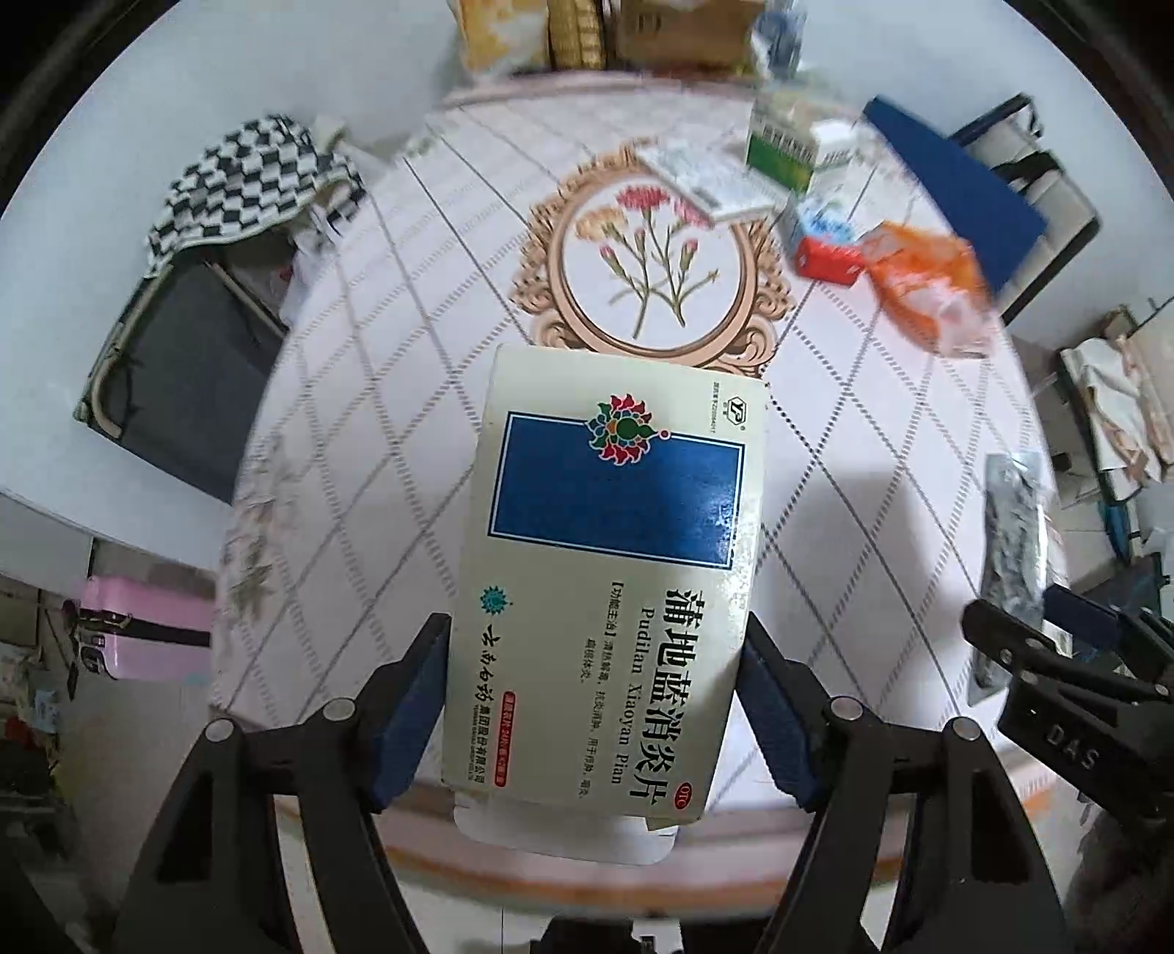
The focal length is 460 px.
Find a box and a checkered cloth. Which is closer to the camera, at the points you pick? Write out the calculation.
Box: pixel (617, 494), depth ≈ 11.5 cm
Checkered cloth: pixel (263, 173), depth ≈ 59.8 cm
Comparison: 11.5 < 59.8
Answer: box
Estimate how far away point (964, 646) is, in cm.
22.9
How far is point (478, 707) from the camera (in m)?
0.11
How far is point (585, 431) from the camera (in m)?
0.12
